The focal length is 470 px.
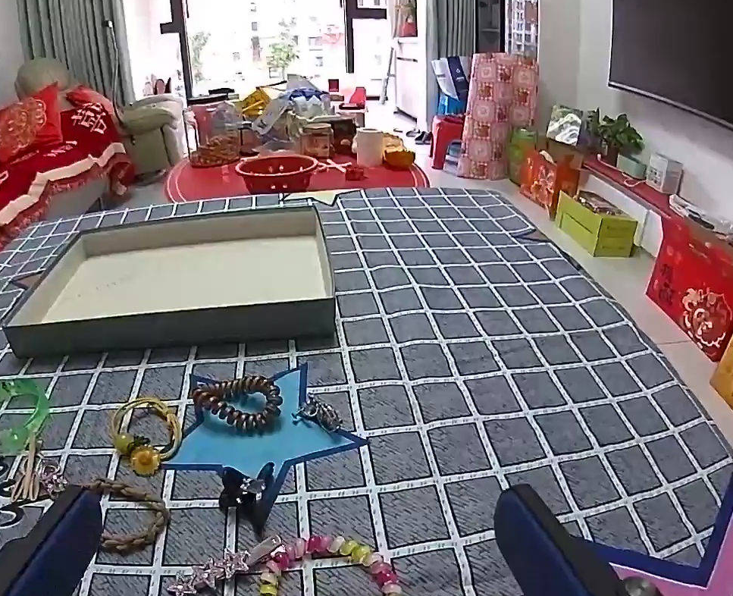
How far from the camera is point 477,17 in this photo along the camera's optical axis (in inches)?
120.24

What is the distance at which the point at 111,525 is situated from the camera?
207 mm

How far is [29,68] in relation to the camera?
2006 mm

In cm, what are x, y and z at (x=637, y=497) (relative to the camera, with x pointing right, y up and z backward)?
(17.7, -11.6, -23.9)

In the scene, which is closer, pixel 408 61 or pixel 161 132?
pixel 161 132

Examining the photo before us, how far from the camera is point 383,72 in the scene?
4625mm

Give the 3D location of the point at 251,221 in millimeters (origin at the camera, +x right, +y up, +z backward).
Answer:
(-130, 89, -520)

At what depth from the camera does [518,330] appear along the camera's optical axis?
38.9 centimetres

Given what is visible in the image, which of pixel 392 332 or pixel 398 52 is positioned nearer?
pixel 392 332

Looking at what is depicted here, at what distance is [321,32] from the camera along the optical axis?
168.84 inches

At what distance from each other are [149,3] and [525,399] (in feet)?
15.710

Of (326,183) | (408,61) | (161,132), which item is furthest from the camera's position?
(408,61)

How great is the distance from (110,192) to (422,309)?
2.373 m

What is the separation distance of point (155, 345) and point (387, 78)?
4873 mm

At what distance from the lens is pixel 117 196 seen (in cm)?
229.9

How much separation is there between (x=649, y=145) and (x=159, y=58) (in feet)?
14.124

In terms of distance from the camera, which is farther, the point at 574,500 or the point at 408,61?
the point at 408,61

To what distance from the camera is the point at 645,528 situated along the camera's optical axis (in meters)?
0.219

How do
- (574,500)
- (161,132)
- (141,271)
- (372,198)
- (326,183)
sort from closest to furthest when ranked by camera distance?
1. (574,500)
2. (141,271)
3. (372,198)
4. (326,183)
5. (161,132)

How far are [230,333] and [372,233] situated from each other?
25.2 cm

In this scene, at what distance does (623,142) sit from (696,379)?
4.524 ft

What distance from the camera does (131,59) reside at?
2.917 m

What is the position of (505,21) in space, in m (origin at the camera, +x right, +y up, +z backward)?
(1.008, 1.902, -2.702)
